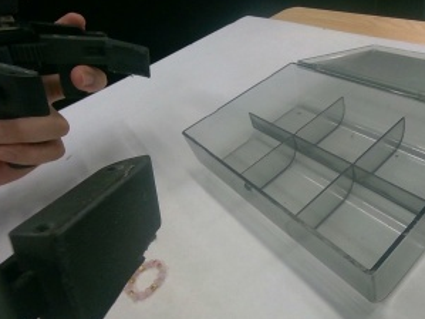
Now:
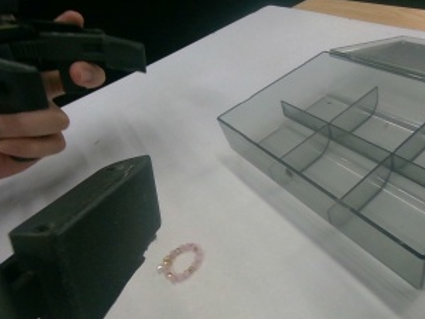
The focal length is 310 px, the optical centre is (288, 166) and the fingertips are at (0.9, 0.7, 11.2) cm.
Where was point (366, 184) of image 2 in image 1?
[327, 196]
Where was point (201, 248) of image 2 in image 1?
[165, 265]
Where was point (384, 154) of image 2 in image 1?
[345, 166]
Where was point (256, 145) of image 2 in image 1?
[218, 160]
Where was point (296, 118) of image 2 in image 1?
[264, 130]
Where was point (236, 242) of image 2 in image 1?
[200, 258]
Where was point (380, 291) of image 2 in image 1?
[338, 304]
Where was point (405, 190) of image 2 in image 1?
[367, 201]
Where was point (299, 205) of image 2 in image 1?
[263, 219]
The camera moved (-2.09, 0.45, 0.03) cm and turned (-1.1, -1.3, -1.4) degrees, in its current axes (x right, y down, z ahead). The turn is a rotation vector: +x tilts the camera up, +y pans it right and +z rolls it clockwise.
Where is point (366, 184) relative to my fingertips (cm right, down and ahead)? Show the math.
Same point in image 1: (327, 196)
Lens distortion: small
With the camera's turn undone = (327, 196) rotated by (1.1, 1.3, 1.4) degrees = (333, 191)
Parallax in x = 333 - 366 = -33 px
Pixels from centre = 333 - 288 = 45 px
Depth = (focal length · move right - pixels from centre · move ahead) / parallax = (310 · (-2.09) - 45 · 0.03) / (-33) = (-647.9 - 1.35) / (-33) = -649.25 / (-33) = 19.7 cm
Right of the camera = (x - centre x) · depth / focal length = (366 - 288) · 19.7 / 310 = 5.0 cm
Down from the camera = (y - centre y) · depth / focal length = (184 - 166) · 19.7 / 310 = 1.1 cm
From the fingertips = (right, down, depth) - fingertips = (5.0, 1.1, 19.7) - (0.9, 0.7, 11.2) = (4.1, 0.4, 8.5) cm
If I closed now, would that point be between the fingertips? no
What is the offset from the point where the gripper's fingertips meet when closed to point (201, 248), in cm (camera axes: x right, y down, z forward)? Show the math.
Same point in image 1: (165, 265)
Lens distortion: small
With the camera's turn undone = (165, 265) rotated by (1.1, 1.3, 1.4) degrees = (171, 255)
Parallax in x = 171 - 201 = -30 px
Pixels from centre = 171 - 288 = -117 px
Depth = (focal length · move right - pixels from centre · move ahead) / parallax = (310 · (-2.09) - (-117) · 0.03) / (-30) = (-647.9 - (-3.51)) / (-30) = -644.39 / (-30) = 21.5 cm
Right of the camera = (x - centre x) · depth / focal length = (201 - 288) · 21.5 / 310 = -6.0 cm
Down from the camera = (y - centre y) · depth / focal length = (248 - 166) · 21.5 / 310 = 5.7 cm
From the fingertips = (right, down, depth) - fingertips = (-6.0, 5.7, 21.5) - (0.9, 0.7, 11.2) = (-6.9, 5.0, 10.3) cm
If I closed now, would that point be between the fingertips? no
